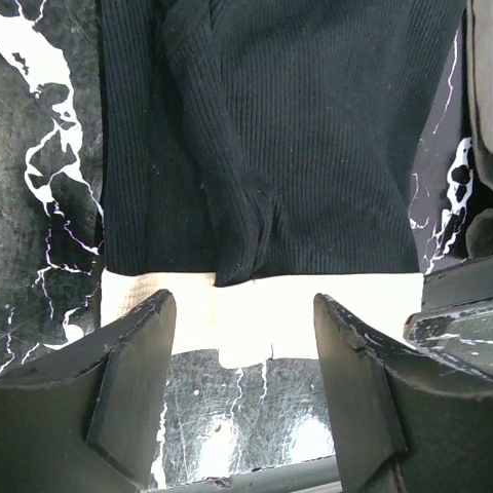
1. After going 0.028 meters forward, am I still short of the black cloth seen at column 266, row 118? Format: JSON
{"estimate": true}
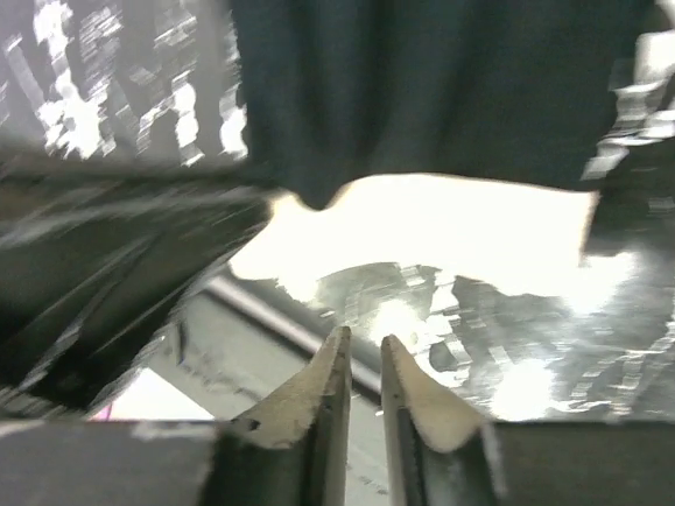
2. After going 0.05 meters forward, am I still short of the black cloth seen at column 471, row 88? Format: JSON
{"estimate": true}
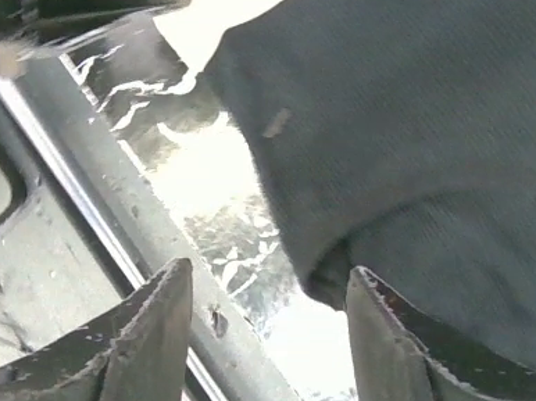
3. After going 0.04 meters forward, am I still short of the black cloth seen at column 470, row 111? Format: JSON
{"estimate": true}
